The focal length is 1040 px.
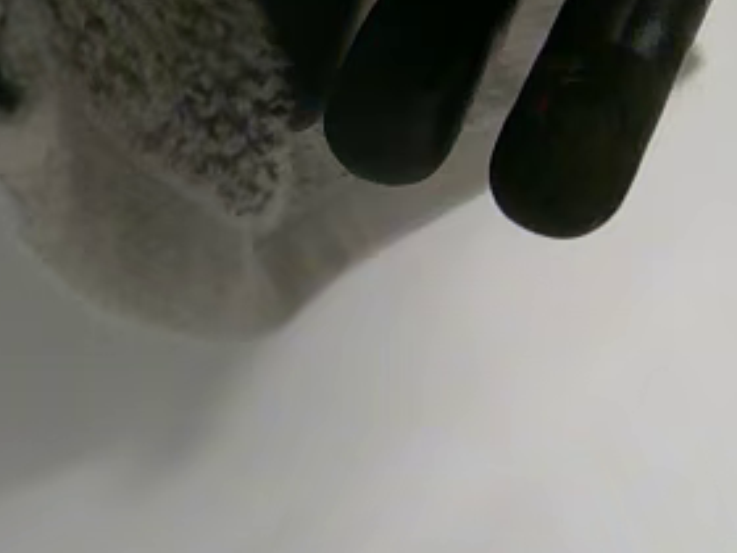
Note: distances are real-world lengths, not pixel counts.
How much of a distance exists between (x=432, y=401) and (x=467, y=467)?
20 mm

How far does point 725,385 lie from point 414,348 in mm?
132

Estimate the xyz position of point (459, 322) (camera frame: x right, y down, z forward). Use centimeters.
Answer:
(2.4, 1.2, 28.5)

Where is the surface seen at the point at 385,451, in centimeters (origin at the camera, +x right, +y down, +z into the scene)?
(0.4, 4.3, 26.2)

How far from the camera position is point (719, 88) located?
0.408m

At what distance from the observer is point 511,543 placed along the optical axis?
0.282 m

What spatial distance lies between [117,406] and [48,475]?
0.021 metres

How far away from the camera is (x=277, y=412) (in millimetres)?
245

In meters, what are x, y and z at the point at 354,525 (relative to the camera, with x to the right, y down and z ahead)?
(-0.004, 0.059, 0.252)

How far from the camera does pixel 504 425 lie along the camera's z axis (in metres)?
0.288

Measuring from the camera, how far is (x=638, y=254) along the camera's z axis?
1.132ft

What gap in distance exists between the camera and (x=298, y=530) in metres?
0.242

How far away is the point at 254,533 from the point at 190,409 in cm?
3.1

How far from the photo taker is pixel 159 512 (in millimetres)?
221

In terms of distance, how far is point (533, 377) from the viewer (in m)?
0.299

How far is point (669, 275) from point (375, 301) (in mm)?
129

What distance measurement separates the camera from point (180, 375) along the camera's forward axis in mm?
231
